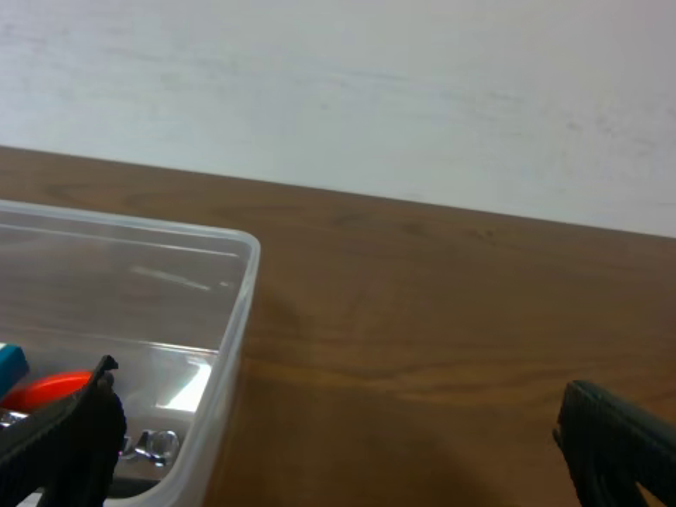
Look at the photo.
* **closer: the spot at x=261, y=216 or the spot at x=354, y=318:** The spot at x=354, y=318
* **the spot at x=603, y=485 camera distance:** 8.2 cm
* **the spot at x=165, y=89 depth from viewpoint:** 55.6 cm
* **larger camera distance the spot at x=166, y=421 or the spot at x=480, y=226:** The spot at x=480, y=226
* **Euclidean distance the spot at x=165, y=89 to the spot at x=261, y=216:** 20.2 cm
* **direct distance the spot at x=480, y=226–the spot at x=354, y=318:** 27.3 cm
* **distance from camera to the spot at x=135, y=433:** 27.3 cm
